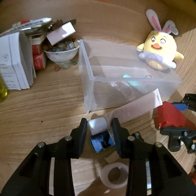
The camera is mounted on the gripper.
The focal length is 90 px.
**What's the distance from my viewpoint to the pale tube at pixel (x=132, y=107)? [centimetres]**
13.7 cm

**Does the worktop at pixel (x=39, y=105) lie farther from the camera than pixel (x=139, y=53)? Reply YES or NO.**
NO

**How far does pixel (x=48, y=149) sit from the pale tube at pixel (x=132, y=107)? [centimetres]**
12.5 cm

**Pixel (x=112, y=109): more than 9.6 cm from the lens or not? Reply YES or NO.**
YES

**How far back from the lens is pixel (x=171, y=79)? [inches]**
8.2 in

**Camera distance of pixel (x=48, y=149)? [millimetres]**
66 mm

